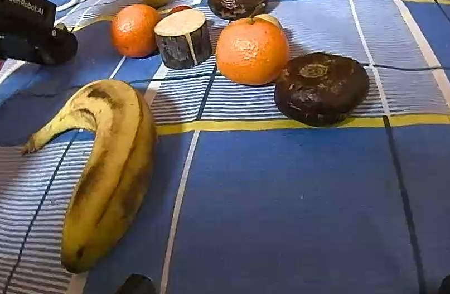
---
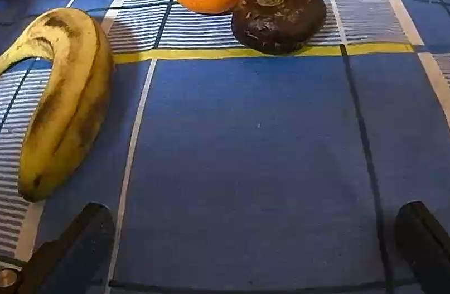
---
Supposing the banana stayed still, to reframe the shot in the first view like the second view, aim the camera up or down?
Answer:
down
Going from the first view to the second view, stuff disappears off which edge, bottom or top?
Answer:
top
